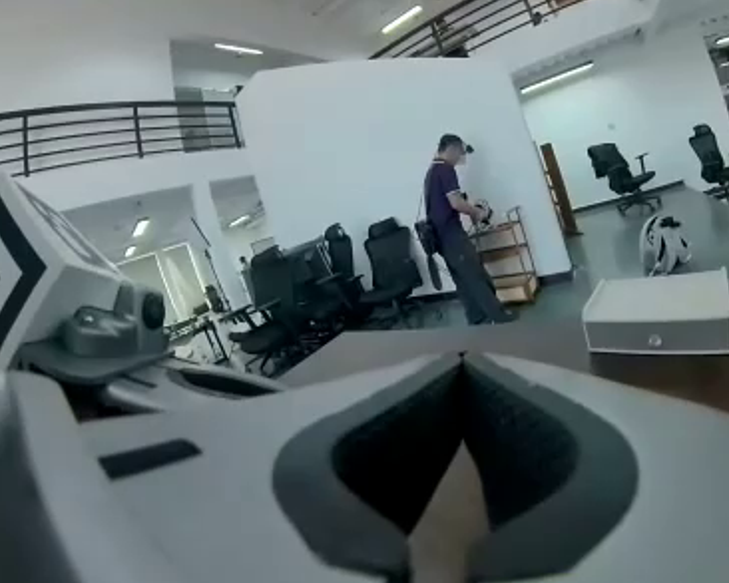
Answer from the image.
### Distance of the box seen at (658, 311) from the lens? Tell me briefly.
33 centimeters, roughly.

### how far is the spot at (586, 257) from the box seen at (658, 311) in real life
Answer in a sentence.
I get 277 centimeters.

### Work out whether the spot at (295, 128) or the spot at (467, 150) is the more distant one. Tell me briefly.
Farther: the spot at (295, 128)

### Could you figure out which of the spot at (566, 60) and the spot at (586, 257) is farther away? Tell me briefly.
Looks like the spot at (566, 60).

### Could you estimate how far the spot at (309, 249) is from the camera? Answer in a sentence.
It's roughly 332 centimeters from the lens.

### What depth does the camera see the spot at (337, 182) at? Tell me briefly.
340 centimeters from the camera.

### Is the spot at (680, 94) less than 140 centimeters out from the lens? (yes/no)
No.

